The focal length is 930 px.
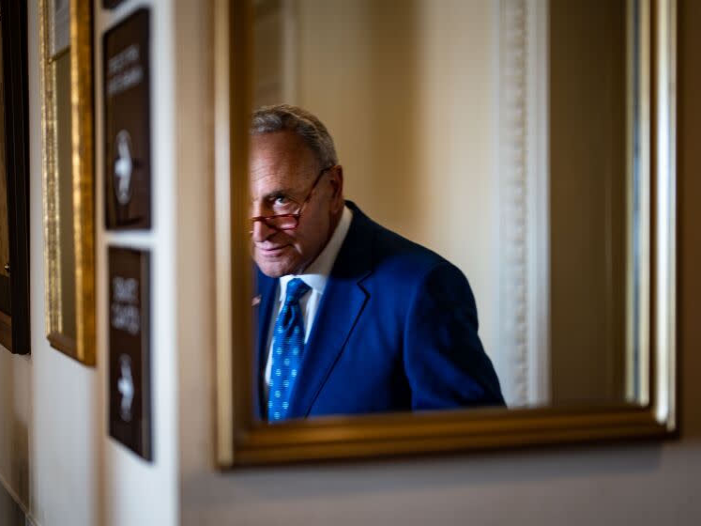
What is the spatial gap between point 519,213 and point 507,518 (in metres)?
0.52

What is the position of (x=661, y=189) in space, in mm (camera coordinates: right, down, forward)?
(534, -127, 1615)

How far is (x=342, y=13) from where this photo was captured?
5.10 ft

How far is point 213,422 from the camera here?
1.40 meters

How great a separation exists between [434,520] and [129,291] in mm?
621

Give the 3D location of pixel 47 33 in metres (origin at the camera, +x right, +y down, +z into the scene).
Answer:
(-0.62, -0.47, 1.89)

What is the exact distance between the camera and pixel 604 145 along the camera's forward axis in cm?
163

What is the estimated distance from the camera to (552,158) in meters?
1.65

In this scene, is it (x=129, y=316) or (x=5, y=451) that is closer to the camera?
(x=129, y=316)

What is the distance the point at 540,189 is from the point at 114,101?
0.74 meters

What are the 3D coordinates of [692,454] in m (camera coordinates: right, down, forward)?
(0.61, 0.34, 1.67)

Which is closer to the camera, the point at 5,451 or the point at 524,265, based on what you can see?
the point at 524,265

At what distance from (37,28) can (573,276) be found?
4.14 feet

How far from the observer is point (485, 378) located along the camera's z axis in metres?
1.58

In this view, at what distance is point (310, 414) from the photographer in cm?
148

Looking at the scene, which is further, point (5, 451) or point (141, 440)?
point (5, 451)

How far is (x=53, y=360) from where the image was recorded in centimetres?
202

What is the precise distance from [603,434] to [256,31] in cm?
87

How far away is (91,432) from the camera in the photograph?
5.68ft

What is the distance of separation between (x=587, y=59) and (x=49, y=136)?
3.53ft

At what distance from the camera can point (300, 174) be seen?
1.56 meters
